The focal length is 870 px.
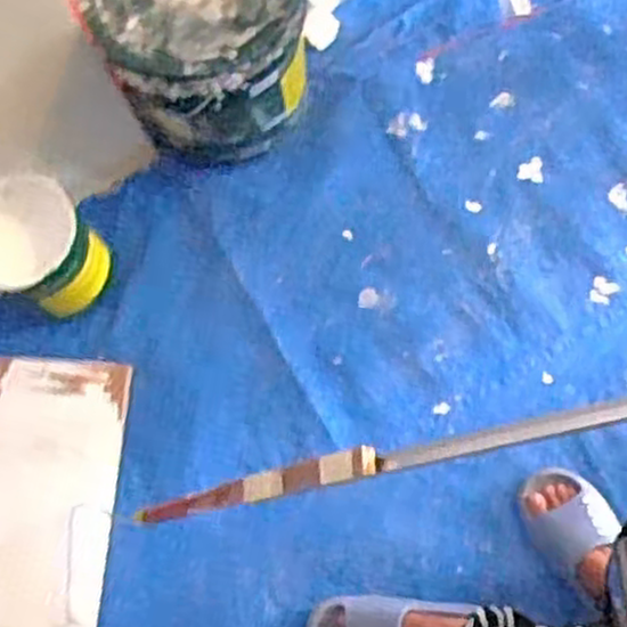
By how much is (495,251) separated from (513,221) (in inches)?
2.49

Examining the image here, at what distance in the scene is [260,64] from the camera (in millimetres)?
1222

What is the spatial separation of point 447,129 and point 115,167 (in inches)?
22.22

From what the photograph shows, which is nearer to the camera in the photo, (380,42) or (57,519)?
(57,519)

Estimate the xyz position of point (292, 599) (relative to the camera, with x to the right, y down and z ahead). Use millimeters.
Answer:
(-29, 439, 1363)

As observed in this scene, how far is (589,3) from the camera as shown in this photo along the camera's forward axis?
155.8 centimetres

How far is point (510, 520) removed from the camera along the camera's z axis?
1.34 metres

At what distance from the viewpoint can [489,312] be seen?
143.4 cm

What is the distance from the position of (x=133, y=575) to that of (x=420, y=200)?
758 millimetres

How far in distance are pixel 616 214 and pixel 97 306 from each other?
0.88 metres

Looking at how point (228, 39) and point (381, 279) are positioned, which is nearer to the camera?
point (228, 39)

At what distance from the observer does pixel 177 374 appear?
1.46 meters

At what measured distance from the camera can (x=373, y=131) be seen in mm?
1531

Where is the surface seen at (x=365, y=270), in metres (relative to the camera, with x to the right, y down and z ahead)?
(0.090, -0.073, 1.470)

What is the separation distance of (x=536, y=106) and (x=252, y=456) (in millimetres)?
783

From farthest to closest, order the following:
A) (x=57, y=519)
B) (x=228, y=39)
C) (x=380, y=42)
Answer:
(x=380, y=42)
(x=57, y=519)
(x=228, y=39)

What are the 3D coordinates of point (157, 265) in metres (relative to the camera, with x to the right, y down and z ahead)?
(-0.252, -0.081, 1.476)

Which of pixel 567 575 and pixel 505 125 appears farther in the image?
pixel 505 125

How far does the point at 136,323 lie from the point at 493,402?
596mm

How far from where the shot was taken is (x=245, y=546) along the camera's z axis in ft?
4.52

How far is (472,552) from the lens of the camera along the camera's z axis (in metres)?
1.35

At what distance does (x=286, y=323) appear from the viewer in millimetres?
1454

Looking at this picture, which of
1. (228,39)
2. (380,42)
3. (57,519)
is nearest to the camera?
(228,39)
